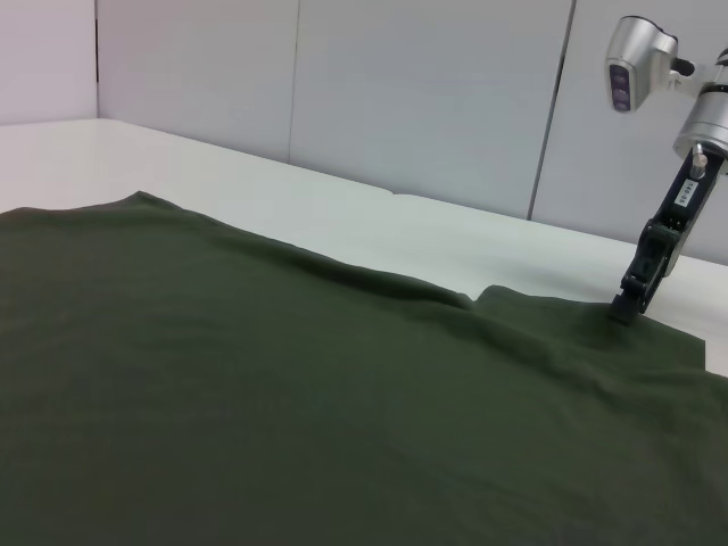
(1) Check if the spot at pixel (393, 294) is closer to camera than the spot at pixel (562, 120).
Solution: yes
(2) Find the depth of the spot at pixel (499, 425).
Solution: approx. 419 mm
(3) Depth of the spot at pixel (722, 209) from the viewer?
Solution: approx. 793 mm
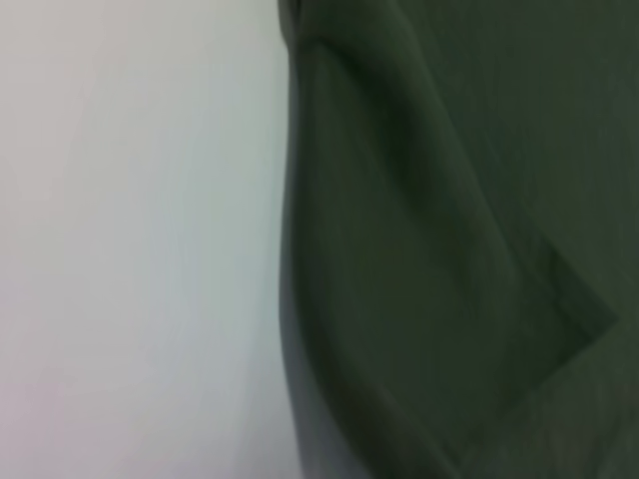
(4) Check if the spot at pixel (442, 420) is closer to camera than the spot at pixel (123, 243).
Solution: no
(5) Find the depth of the spot at pixel (576, 270).
Solution: approx. 296 mm
(6) Depth of the spot at pixel (43, 439) from the viewer?
Solution: approx. 147 mm
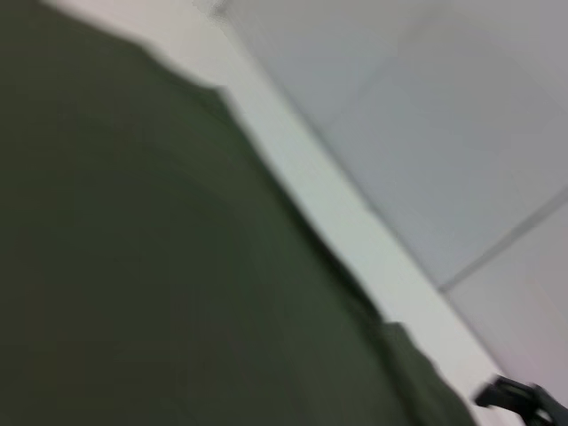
(7) Check if the spot at pixel (480, 294) is closer to camera than the spot at pixel (340, 239).
Solution: no
(8) Find the depth of the spot at pixel (210, 264).
Solution: approx. 423 mm
(9) Depth of the spot at pixel (205, 225) from the viewer?
Solution: approx. 459 mm
